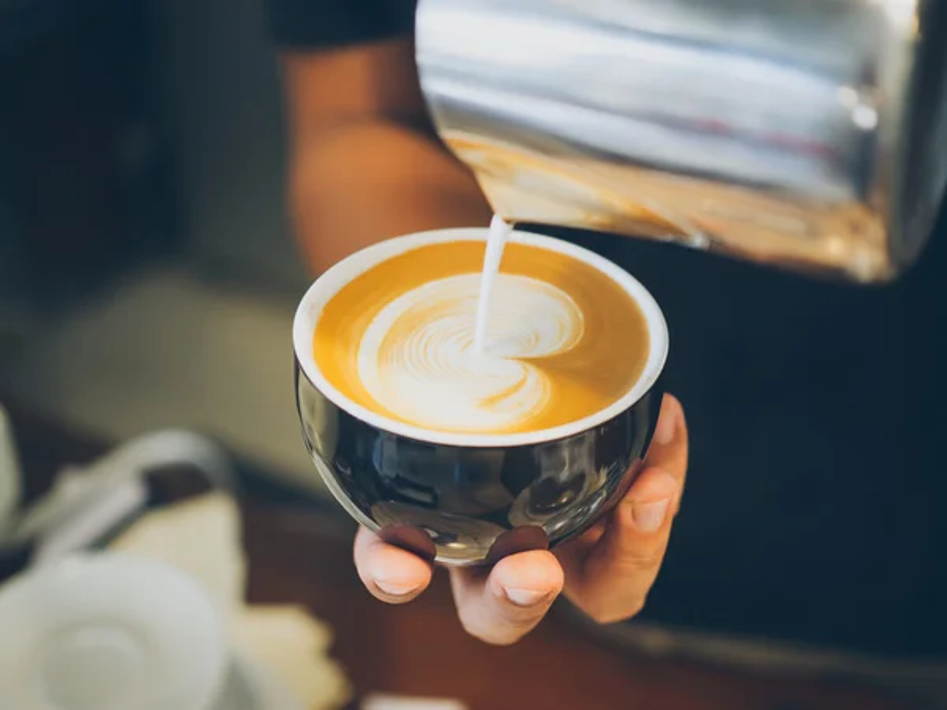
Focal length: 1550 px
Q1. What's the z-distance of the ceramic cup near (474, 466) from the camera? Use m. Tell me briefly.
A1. Maybe 0.392 m.

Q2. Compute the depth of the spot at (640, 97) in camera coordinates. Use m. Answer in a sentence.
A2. The camera is 0.355 m from the spot at (640, 97).

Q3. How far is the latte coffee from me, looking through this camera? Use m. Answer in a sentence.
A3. Its depth is about 0.464 m.

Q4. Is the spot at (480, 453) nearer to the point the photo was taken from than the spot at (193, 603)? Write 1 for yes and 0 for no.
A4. 1

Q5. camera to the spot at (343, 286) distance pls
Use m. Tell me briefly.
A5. Estimated at 0.467 m.

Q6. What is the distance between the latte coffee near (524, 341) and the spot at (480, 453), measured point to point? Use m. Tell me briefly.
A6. Close to 0.080 m.

